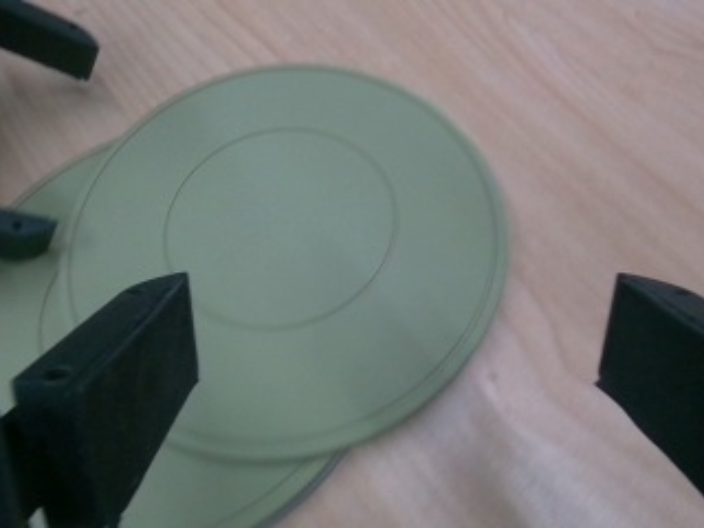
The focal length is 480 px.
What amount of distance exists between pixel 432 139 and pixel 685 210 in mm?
101

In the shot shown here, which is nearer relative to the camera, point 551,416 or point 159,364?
point 159,364

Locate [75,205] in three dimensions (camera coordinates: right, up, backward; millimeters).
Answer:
(-105, 22, -183)

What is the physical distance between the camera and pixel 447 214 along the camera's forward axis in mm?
181

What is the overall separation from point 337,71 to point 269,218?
0.08 m

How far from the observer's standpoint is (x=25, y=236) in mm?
160

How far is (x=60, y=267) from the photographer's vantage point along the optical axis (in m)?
0.17

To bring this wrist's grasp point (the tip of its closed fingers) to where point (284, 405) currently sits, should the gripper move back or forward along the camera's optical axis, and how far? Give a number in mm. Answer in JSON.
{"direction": "forward", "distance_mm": 36}

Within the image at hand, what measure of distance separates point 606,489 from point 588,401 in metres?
0.03

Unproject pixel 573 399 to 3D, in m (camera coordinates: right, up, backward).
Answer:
(0.071, -0.044, -0.153)

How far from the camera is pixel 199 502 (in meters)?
0.14

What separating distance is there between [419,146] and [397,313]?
7.3 centimetres

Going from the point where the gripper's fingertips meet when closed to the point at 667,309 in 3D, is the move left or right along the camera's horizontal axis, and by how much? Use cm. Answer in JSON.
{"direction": "right", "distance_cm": 4.0}

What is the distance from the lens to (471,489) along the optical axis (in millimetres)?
144

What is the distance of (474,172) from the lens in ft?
0.62

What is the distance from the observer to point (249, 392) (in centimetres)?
15.0

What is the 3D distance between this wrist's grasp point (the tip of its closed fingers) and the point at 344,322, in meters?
0.05

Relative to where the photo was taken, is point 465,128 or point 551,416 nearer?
point 551,416

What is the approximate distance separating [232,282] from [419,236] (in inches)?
2.72

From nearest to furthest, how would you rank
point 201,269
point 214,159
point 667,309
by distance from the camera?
1. point 667,309
2. point 201,269
3. point 214,159

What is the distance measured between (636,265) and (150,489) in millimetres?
178

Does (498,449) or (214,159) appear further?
(214,159)

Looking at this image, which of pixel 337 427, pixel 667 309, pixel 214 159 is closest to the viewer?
pixel 667 309

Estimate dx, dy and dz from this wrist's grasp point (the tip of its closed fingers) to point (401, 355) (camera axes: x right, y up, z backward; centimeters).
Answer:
(0.6, -2.3, -4.3)

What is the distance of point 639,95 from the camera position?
20.5cm

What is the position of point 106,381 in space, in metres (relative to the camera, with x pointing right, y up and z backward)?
(-0.032, -0.016, -0.063)

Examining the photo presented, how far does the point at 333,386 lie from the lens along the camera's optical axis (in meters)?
0.15
